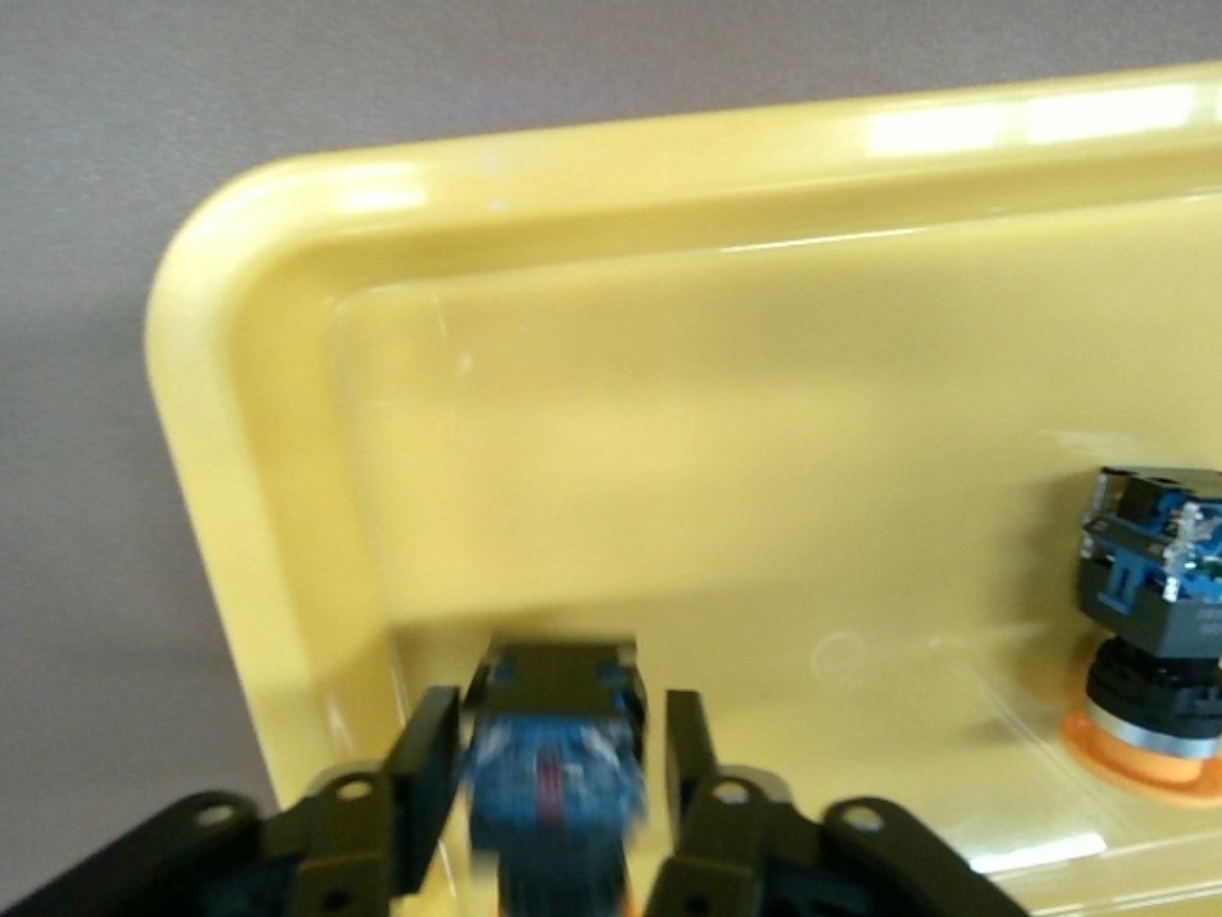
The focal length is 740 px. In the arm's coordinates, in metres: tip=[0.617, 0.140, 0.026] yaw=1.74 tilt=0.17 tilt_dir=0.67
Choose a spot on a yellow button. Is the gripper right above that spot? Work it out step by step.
Yellow button: pixel (554, 765)
Where the gripper would land: (567, 730)
Offset right in the image ≈ -0.003 m
Offset up in the image ≈ 0.008 m (measured parallel to the ground, though from here the point appears below the landing spot)
Image right, in the arm's axes = (cos(yaw), sin(yaw)) = (cos(1.74), sin(1.74)) = (-0.168, 0.986)
Image up, in the arm's axes = (-sin(yaw), cos(yaw)) = (-0.986, -0.168)
Move = offset right * image right + offset up * image up = -0.003 * (-0.168, 0.986) + 0.008 * (-0.986, -0.168) = (-0.007, -0.004) m
New position = tip + move = (0.617, 0.140) + (-0.007, -0.004) = (0.610, 0.136) m
Distance to move = sqrt((-0.007)^2 + (-0.004)^2) = 0.008 m
Lined up (within 0.02 m)? 0.008 < 0.02, so yes
